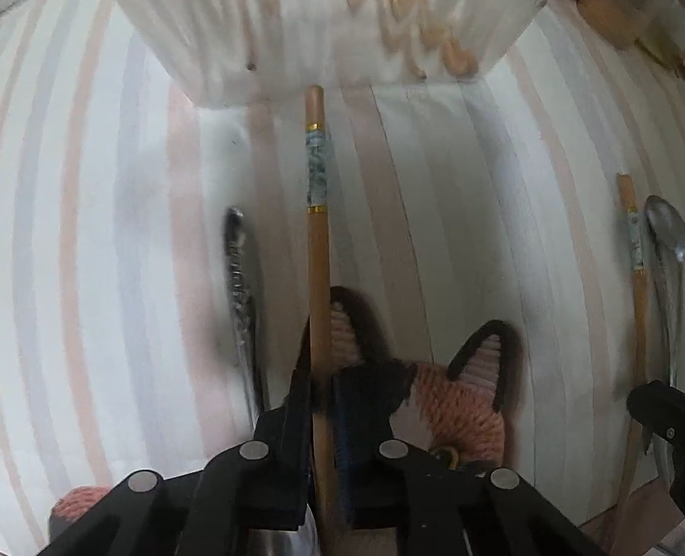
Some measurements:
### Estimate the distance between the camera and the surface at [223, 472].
6.5 cm

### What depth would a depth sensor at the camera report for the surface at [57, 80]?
13.9 cm

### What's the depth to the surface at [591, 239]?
14.4 cm

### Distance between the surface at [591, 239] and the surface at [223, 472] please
17.6 cm

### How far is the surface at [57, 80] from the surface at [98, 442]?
20.3 cm

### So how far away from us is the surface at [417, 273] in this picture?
13.7 cm

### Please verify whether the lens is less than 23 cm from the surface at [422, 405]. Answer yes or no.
yes

